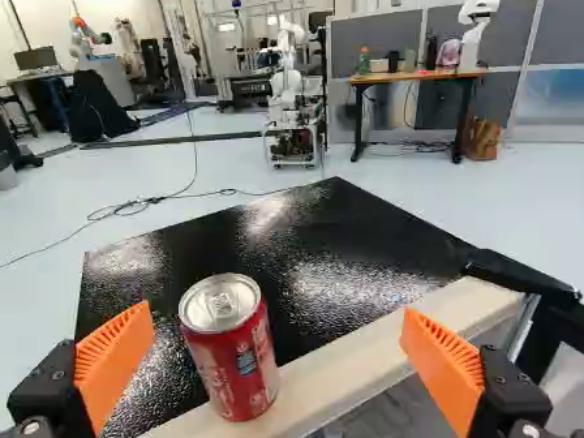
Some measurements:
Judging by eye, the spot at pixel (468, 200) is 223 centimeters from the camera.
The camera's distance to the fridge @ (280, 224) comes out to 50 centimeters.
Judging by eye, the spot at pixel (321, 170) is 299 centimeters from the camera.
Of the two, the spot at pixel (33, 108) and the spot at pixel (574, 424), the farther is the spot at pixel (33, 108).
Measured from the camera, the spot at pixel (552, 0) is 265 centimeters away.
